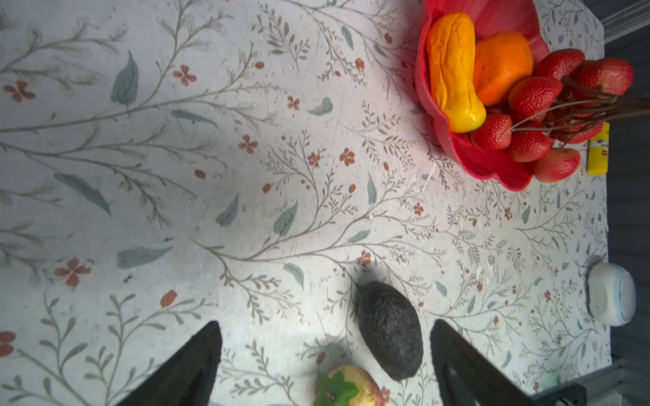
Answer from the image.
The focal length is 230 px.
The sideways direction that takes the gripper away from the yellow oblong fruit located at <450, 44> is left.
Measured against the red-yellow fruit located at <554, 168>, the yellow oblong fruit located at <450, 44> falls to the left in the image.
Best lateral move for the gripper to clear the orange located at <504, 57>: left.
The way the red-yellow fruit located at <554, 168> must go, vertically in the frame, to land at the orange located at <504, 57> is up.
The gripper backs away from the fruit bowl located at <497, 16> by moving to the left.
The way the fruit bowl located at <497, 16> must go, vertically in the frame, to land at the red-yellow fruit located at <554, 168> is down.
